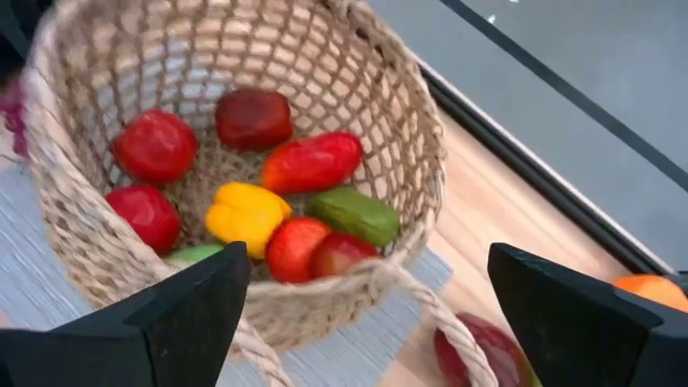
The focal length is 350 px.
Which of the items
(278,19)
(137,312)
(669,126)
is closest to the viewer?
(137,312)

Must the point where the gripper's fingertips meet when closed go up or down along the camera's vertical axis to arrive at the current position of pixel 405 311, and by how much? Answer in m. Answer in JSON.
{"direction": "down", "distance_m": 0.111}

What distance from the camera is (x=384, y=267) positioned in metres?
0.207

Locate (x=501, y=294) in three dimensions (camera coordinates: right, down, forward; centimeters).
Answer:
(4.7, 2.8, 10.1)

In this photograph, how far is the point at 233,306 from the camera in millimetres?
92

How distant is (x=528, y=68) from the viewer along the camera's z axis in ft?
4.878

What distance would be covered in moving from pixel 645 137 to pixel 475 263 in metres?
1.520

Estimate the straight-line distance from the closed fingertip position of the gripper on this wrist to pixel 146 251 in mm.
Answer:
136

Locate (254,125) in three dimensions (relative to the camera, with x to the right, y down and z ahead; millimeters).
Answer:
(-95, -77, 379)

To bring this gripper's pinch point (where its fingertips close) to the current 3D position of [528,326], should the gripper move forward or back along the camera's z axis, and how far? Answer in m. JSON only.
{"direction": "back", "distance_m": 0.020}

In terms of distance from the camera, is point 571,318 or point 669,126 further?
point 669,126

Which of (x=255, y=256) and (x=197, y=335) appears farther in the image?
(x=255, y=256)

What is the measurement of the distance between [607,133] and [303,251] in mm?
1586

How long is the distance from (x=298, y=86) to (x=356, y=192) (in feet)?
0.501

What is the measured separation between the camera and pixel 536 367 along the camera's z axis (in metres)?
0.087

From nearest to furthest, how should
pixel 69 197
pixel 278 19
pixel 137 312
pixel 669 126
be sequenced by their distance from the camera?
pixel 137 312
pixel 69 197
pixel 278 19
pixel 669 126

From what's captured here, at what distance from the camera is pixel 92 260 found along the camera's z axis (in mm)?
226

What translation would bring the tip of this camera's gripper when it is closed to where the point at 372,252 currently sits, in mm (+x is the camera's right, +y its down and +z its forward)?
(18, 33, 211)

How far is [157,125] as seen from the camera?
0.356 meters

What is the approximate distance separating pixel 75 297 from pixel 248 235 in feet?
0.717

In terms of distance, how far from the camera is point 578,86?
1473 millimetres

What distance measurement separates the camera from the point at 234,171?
0.420m

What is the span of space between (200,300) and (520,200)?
44.3 centimetres

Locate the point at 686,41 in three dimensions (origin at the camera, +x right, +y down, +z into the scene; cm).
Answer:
(156.4, -70.3, 157.4)

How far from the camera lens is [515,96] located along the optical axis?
1.440m

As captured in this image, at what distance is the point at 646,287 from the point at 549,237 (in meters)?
0.101

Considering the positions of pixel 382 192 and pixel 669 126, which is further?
pixel 669 126
